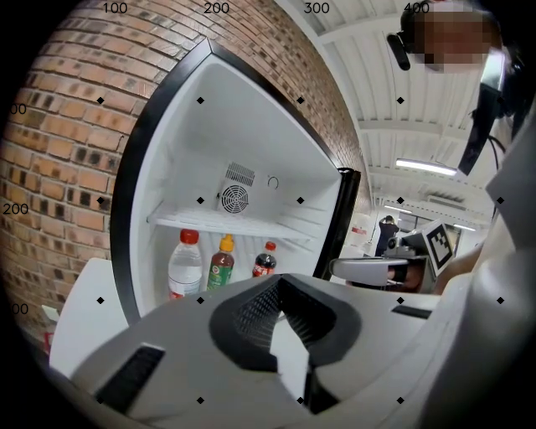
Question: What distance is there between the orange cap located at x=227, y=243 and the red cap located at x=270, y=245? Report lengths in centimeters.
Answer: 11.7 cm

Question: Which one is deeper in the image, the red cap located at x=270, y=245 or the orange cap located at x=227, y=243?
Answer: the red cap

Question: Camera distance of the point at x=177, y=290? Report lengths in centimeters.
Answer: 16.4 cm

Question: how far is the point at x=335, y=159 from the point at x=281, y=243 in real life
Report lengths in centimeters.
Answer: 30.7 cm

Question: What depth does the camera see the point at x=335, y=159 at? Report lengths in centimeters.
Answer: 28.4 cm

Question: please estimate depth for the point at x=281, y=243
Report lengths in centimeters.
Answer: 42.2 cm

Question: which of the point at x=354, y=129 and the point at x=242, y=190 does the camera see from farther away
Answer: the point at x=354, y=129

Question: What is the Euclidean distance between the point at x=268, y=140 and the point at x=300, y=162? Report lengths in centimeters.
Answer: 10.3 cm

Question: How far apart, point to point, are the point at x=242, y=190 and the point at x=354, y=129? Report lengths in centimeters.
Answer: 200.5 cm

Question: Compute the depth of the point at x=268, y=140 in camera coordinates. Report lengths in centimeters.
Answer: 24.6 cm

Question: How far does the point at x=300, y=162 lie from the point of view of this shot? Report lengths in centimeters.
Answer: 31.2 cm

